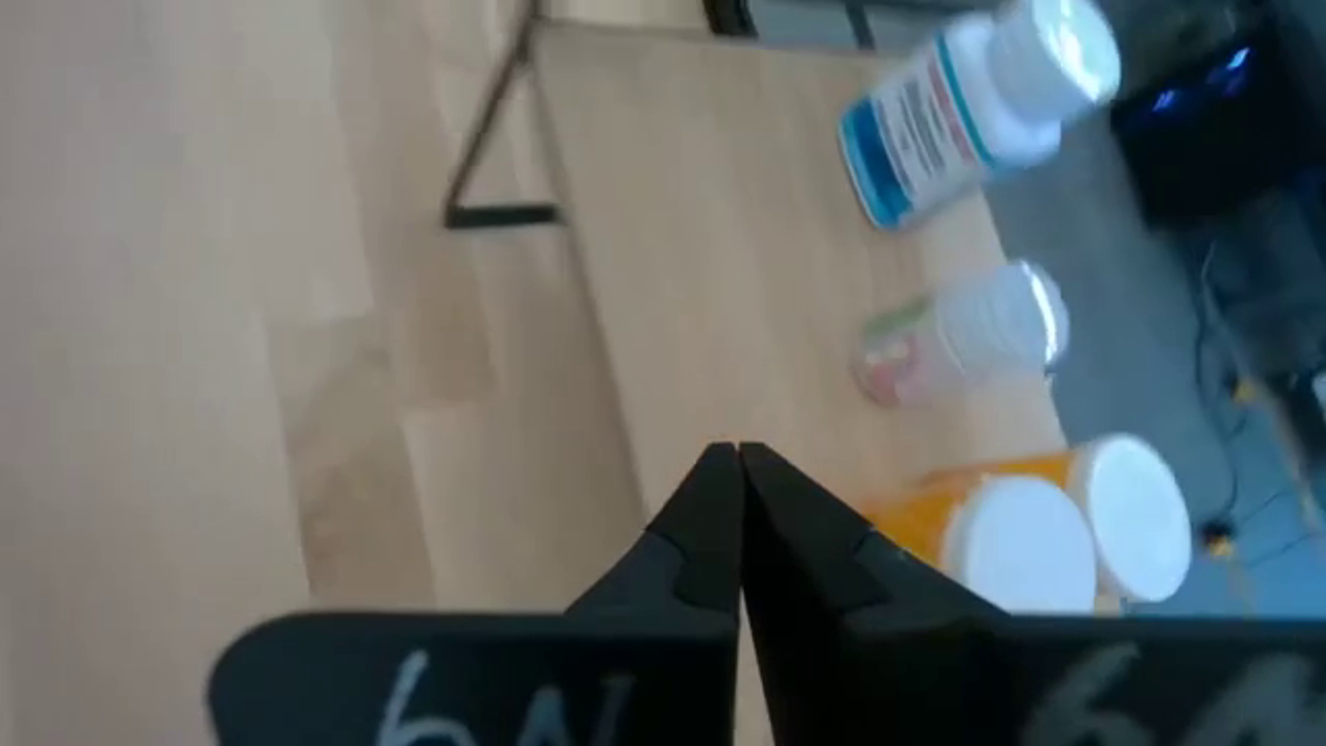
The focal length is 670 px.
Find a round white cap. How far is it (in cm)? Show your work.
Location: (1126, 490)
Edges: (1104, 438), (1167, 598)
Apparent size = √((1167 − 1104)² + (598 − 438)²) = 172 px
Real size ≈ 4.6 cm
Depth = focal length × real size / apparent size = 670 × 4.6 / 172 = 17.9 cm
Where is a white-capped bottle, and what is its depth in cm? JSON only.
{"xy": [964, 115], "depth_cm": 21.2}
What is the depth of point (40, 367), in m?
0.254
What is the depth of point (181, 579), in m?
0.258
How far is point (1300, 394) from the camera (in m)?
2.495
